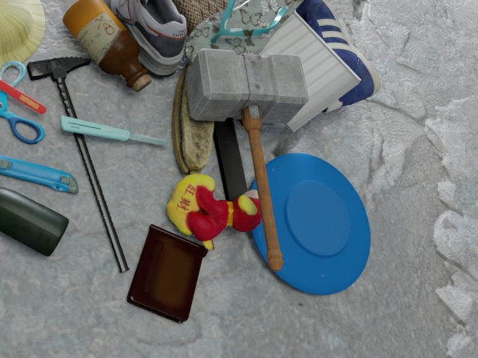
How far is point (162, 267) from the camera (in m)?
0.99
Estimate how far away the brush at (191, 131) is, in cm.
110.1
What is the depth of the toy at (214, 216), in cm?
103.4
